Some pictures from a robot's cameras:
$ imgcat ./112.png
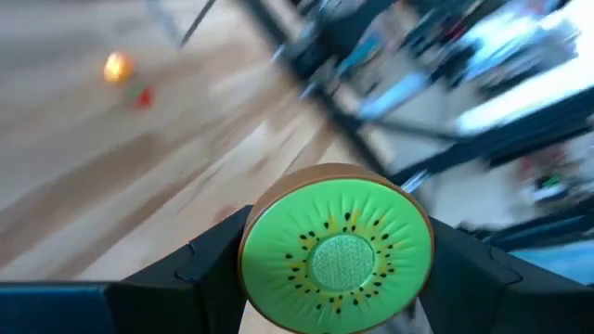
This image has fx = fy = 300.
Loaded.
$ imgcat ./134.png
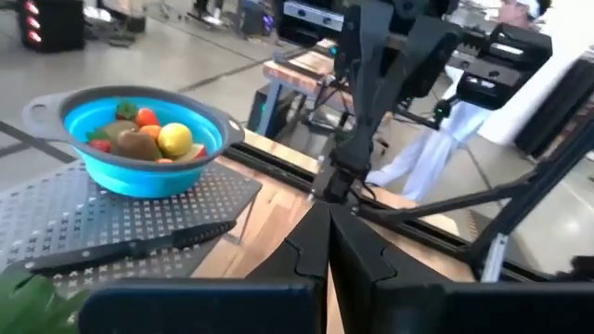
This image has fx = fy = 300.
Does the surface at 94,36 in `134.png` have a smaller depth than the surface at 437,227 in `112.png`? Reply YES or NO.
NO.
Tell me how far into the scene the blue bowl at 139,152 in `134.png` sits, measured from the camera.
348 mm.
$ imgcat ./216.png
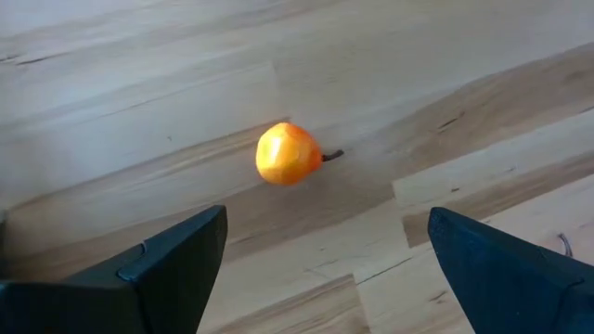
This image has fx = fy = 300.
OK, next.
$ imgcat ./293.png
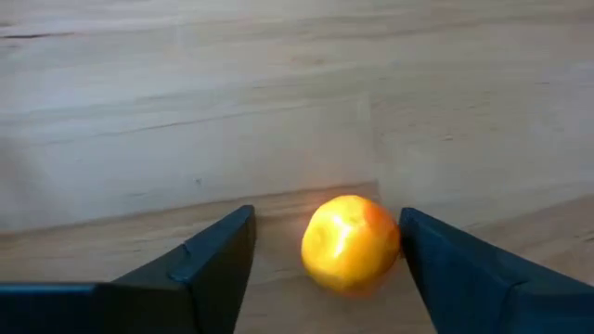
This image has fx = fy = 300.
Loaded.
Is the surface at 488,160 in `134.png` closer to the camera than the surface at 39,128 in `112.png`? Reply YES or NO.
NO.
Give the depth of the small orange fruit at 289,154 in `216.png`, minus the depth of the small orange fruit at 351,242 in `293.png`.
59 mm.
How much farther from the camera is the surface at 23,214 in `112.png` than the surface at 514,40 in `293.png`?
158 mm.
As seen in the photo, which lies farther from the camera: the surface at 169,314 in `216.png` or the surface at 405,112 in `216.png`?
The surface at 405,112 in `216.png`.
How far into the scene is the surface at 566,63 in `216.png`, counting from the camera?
205 mm.
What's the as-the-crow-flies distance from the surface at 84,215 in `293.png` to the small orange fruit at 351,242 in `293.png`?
88 mm.
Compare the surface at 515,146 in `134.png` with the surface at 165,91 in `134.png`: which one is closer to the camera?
The surface at 165,91 in `134.png`.
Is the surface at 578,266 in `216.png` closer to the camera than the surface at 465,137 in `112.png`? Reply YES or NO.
YES.
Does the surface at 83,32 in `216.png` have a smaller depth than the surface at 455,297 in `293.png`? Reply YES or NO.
NO.
